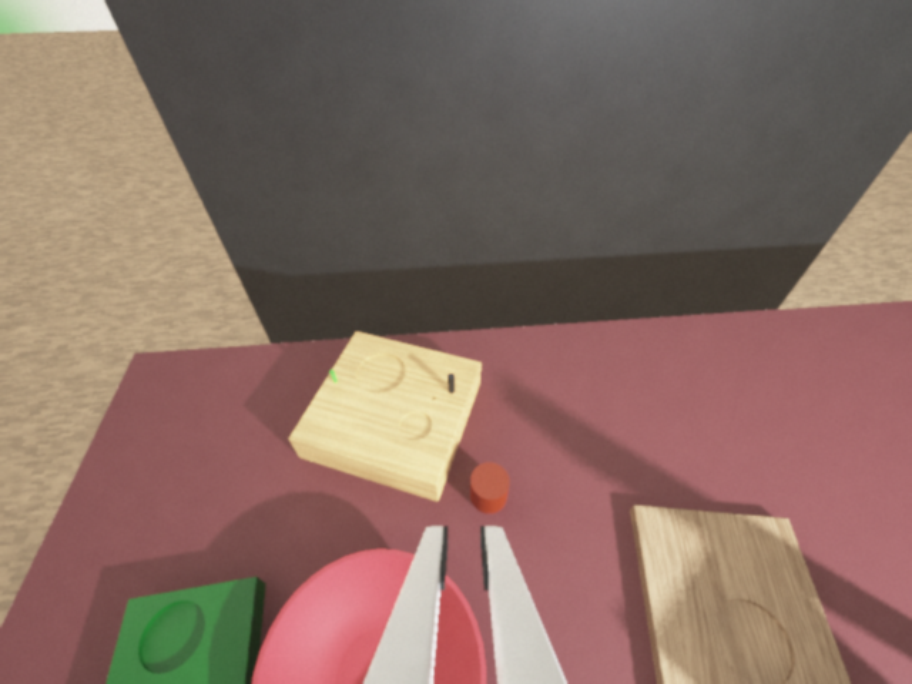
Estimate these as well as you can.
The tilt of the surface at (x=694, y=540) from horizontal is 0 degrees.
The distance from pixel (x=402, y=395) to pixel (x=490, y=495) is 5 in.
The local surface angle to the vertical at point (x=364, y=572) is 30 degrees.
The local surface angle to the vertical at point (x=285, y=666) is 35 degrees.
